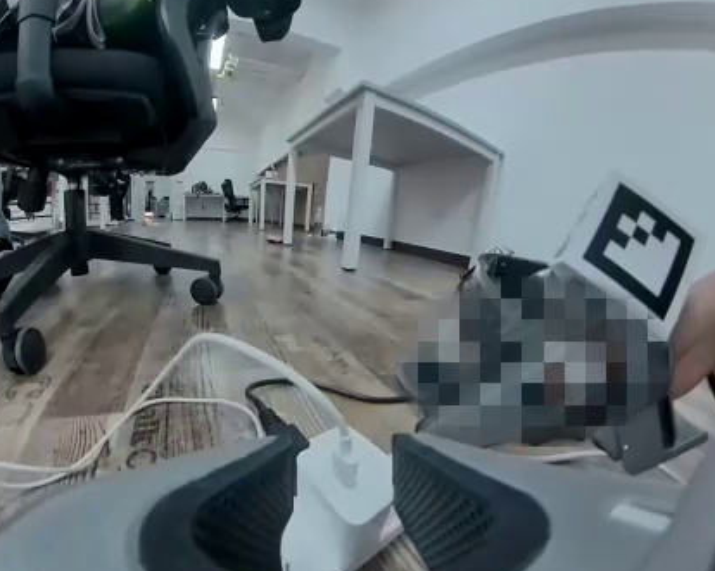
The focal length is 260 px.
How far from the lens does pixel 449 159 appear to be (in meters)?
1.658

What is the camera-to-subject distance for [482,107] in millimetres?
1473

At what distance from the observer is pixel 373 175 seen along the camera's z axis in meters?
2.439

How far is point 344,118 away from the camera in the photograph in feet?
3.669

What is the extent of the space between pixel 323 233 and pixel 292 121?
229.8 centimetres

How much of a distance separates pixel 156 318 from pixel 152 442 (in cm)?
32.6

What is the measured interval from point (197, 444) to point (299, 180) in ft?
14.456

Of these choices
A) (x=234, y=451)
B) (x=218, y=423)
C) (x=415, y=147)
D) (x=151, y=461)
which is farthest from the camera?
(x=415, y=147)

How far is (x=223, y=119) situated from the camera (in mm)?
5155

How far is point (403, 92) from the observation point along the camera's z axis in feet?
6.757

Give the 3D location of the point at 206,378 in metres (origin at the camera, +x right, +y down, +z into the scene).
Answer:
(-0.183, 0.110, 0.274)

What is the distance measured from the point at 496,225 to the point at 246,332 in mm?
1551

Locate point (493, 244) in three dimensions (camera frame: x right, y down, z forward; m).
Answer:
(0.829, -0.265, 1.510)

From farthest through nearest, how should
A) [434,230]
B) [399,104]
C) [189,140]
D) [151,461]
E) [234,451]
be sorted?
1. [434,230]
2. [399,104]
3. [189,140]
4. [151,461]
5. [234,451]

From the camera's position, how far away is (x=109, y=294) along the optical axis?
49.4 cm

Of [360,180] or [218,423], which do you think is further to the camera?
[360,180]

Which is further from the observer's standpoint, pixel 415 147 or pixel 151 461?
pixel 415 147

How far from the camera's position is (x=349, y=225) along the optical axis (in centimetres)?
105.4

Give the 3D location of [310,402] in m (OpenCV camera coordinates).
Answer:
(-0.052, 0.128, 0.263)

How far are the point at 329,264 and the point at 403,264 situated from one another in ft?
1.616

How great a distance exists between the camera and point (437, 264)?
1648 mm

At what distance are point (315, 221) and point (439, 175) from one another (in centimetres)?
211.8

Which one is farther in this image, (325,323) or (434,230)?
(434,230)
